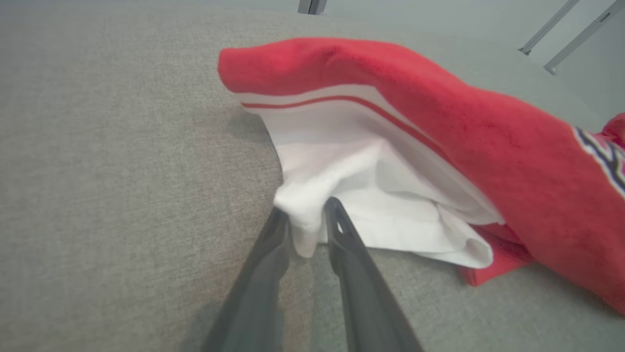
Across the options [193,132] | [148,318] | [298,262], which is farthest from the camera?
[193,132]

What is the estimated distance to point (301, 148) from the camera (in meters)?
0.13

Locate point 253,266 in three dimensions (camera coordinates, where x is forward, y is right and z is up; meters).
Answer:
(0.068, -0.017, -0.023)

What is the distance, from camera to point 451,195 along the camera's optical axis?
11.5 centimetres

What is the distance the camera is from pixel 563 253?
109mm

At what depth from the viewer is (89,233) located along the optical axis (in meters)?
0.09

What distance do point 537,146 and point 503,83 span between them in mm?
295

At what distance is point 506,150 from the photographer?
89 mm

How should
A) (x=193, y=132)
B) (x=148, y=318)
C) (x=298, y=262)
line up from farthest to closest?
(x=193, y=132) → (x=298, y=262) → (x=148, y=318)

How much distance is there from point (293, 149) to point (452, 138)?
76 millimetres

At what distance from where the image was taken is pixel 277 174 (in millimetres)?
127

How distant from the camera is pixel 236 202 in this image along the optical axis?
0.11 m

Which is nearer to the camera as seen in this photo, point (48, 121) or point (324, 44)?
point (324, 44)

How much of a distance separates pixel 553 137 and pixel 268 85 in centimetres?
11.4

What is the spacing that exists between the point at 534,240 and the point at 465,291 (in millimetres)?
41

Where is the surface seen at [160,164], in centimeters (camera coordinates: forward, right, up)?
(11.3, -7.2, 1.0)

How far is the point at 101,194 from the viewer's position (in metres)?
0.10

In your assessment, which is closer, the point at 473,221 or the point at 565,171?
the point at 565,171

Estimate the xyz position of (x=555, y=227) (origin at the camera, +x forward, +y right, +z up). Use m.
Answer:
(0.102, 0.108, -0.018)

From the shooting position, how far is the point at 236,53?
0.328ft

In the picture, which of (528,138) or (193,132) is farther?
(193,132)

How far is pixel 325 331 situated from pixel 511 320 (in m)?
0.11
